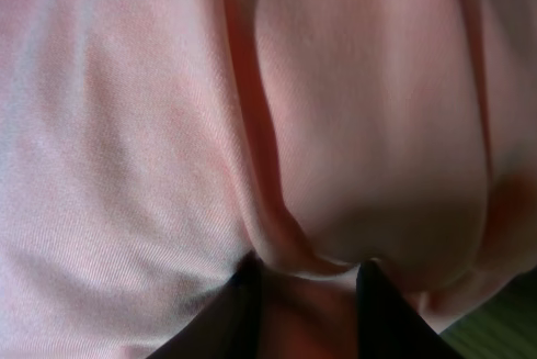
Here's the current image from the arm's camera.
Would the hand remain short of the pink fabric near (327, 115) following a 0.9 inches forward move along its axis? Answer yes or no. no
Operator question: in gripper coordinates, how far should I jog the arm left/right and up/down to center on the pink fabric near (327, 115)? right 0.2 inches and up 1.8 inches
